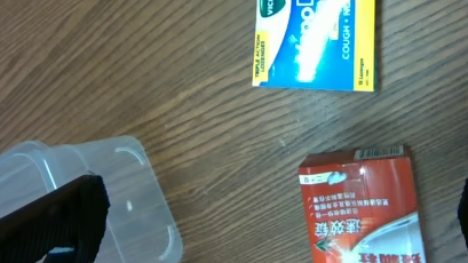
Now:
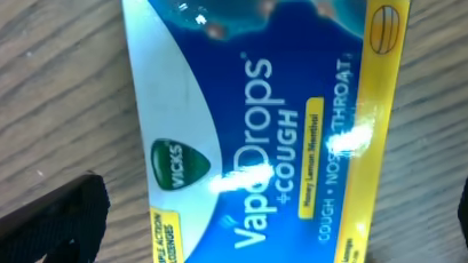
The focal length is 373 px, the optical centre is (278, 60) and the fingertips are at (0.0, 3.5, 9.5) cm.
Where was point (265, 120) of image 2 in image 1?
out of view
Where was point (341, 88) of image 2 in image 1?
out of view
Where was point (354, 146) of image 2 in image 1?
out of view
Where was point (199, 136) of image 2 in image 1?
out of view
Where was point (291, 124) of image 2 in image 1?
out of view
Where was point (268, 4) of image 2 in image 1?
out of view
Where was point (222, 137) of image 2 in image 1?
out of view
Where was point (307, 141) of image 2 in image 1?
out of view
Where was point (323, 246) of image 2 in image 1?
[346, 62]
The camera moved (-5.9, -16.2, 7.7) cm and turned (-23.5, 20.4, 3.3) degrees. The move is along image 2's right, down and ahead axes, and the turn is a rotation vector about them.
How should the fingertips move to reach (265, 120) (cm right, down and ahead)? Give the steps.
In image 1: out of view, so can't triangulate
Estimated depth ≈ 11.5 cm
Right of the camera = (x - centre x) · depth / focal length = (265 - 278) · 11.5 / 373 = -0.4 cm
Down from the camera = (y - centre y) · depth / focal length = (120 - 60) · 11.5 / 373 = 1.8 cm
Offset = (right, down, depth) - fingertips = (-0.4, 1.8, 11.5) - (0.0, 3.5, 9.5) = (-0.4, -1.7, 2.0) cm
Would closing now pinch that exact spot? no
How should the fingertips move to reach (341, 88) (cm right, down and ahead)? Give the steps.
In image 1: out of view, so can't triangulate
Estimated depth ≈ 11.3 cm
Right of the camera = (x - centre x) · depth / focal length = (341 - 278) · 11.3 / 373 = 1.9 cm
Down from the camera = (y - centre y) · depth / focal length = (88 - 60) · 11.3 / 373 = 0.8 cm
Offset = (right, down, depth) - fingertips = (1.9, 0.8, 11.3) - (0.0, 3.5, 9.5) = (1.9, -2.7, 1.8) cm
Would closing now pinch that exact spot? no
